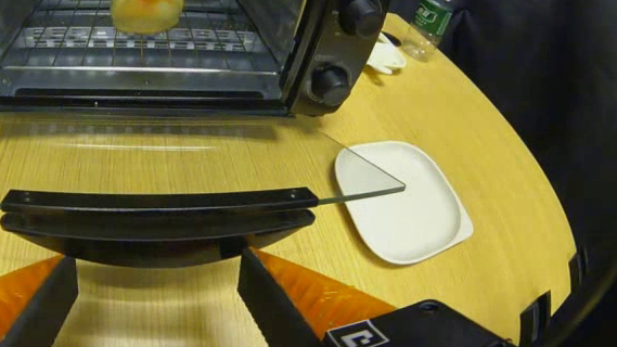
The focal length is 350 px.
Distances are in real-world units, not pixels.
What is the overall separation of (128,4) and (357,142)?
25.8 centimetres

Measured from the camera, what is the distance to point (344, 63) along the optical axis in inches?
10.63

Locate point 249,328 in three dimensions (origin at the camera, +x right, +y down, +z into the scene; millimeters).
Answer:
(-25, 108, 194)

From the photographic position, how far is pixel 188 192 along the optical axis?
0.24 m

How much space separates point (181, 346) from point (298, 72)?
0.23m

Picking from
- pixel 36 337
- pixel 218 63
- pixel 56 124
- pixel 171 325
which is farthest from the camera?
pixel 218 63

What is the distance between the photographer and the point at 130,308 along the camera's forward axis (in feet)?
0.56

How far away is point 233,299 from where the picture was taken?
0.663 feet

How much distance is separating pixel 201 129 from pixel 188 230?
0.597 ft

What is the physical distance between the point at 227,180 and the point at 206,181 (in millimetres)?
16

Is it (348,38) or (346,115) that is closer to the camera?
(348,38)

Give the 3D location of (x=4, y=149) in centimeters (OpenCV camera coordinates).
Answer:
(-22.5, -1.2, 18.8)

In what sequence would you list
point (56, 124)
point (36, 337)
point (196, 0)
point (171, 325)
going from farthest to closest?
point (196, 0) > point (56, 124) > point (171, 325) > point (36, 337)

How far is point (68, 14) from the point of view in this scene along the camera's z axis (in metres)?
0.26

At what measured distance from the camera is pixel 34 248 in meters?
0.16

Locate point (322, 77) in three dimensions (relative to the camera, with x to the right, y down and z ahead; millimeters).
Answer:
(14, -84, 269)

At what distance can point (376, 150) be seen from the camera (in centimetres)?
33.8

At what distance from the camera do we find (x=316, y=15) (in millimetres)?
224

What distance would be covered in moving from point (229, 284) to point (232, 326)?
32 millimetres

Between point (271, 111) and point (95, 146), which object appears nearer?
point (95, 146)

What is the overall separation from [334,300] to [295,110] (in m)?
0.21

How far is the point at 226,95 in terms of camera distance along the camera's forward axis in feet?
0.88

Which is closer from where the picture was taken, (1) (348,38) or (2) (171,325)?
(2) (171,325)
